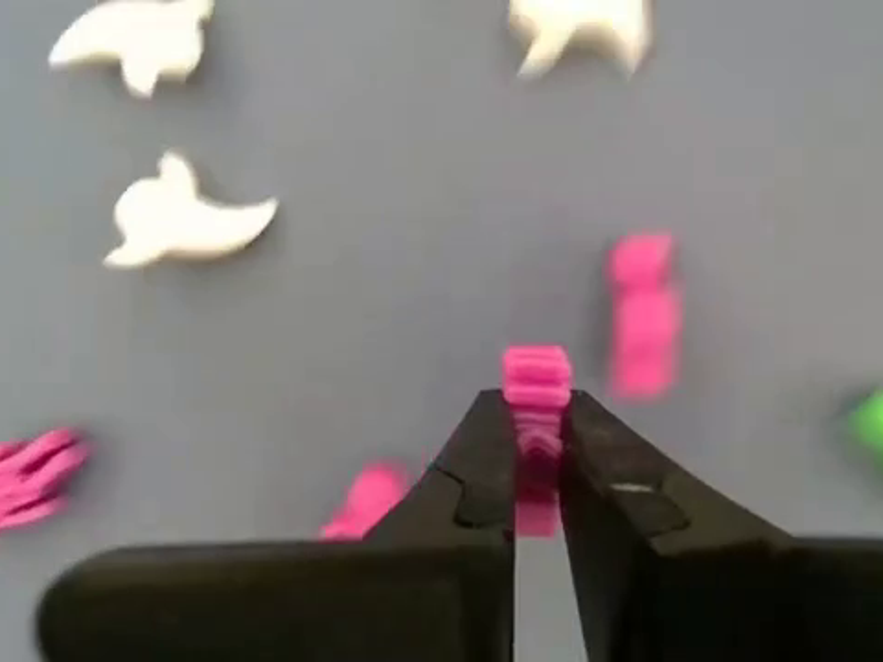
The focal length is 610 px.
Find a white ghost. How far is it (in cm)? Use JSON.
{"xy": [175, 223], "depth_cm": 13.3}
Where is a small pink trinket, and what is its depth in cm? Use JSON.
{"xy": [8, 497], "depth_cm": 13.2}
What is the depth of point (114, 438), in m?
0.143
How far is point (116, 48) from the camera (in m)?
0.131
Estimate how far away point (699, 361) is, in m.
0.141
